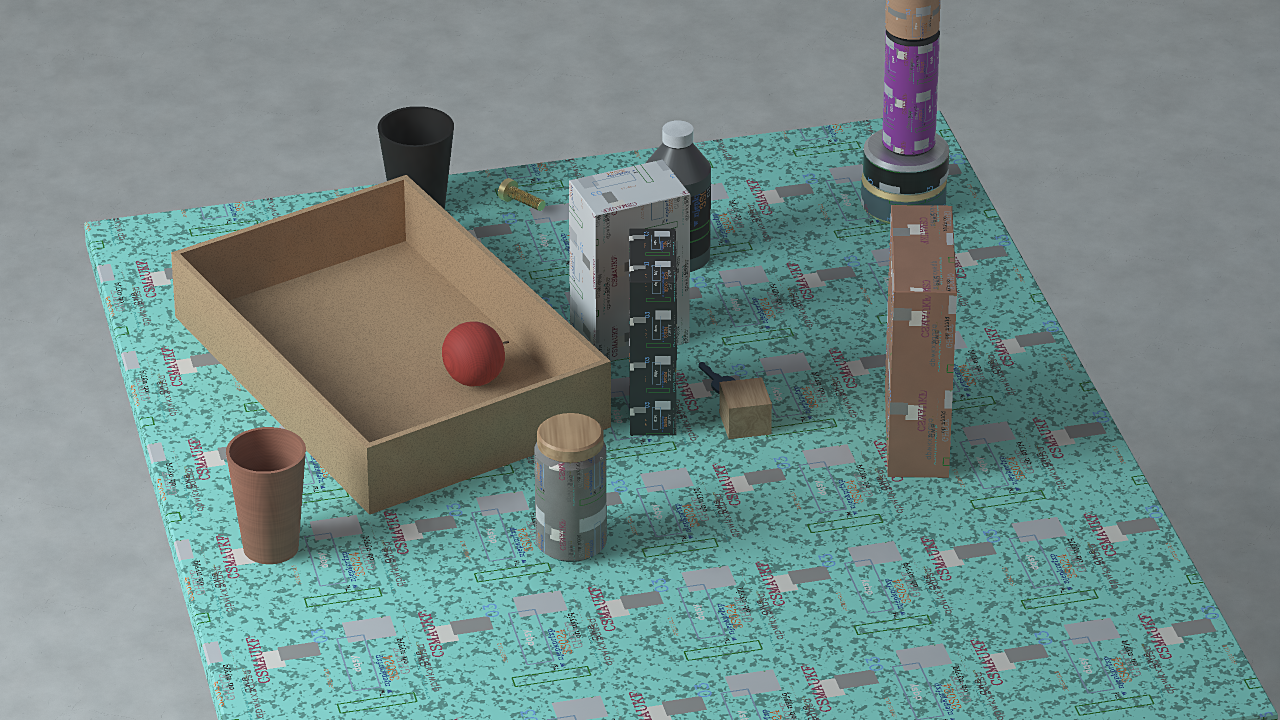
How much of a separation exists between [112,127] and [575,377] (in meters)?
1.996

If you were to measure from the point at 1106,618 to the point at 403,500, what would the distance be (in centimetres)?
65.5

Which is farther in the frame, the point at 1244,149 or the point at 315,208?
the point at 1244,149

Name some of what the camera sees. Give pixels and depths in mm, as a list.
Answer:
- block (745, 408): 4607 mm

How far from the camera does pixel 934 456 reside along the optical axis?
4.558 m

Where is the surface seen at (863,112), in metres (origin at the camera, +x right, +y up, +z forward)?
(0.292, 0.324, 6.481)

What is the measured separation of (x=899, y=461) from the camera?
14.969 ft

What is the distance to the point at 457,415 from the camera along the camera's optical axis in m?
4.525

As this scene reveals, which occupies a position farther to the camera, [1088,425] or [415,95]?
[415,95]

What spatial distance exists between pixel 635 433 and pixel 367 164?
5.950ft

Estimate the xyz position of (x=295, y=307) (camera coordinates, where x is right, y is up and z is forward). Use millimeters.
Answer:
(-334, 51, 4799)

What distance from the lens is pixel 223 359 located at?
471.6 cm

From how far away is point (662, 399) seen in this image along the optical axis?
15.104 feet

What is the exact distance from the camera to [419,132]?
4.937 metres

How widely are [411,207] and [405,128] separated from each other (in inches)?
4.30

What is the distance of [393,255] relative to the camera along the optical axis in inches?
191.89

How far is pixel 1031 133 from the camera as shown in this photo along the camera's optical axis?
643.8 centimetres

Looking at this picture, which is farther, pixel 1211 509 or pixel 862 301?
pixel 1211 509
